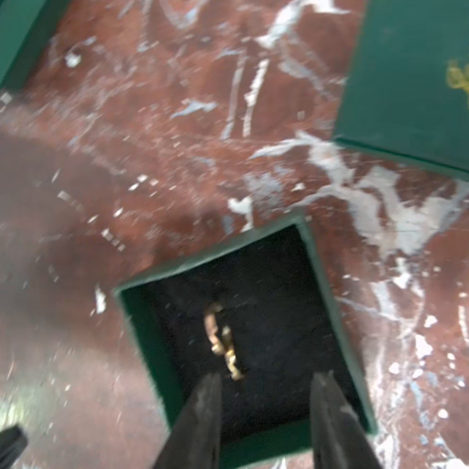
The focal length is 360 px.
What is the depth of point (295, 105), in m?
0.16
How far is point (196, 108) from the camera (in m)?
0.17
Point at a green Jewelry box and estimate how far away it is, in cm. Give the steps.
Pixel: (258, 273)
Edges: (207, 249), (288, 453)
Span in the image = √((288 − 207)² + (453 − 249)²) = 219 px
Real span ≈ 8.7 cm
Depth = focal length × real span / span in the image = 360 × 8.7 / 219 = 14.3 cm
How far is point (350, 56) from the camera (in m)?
0.15
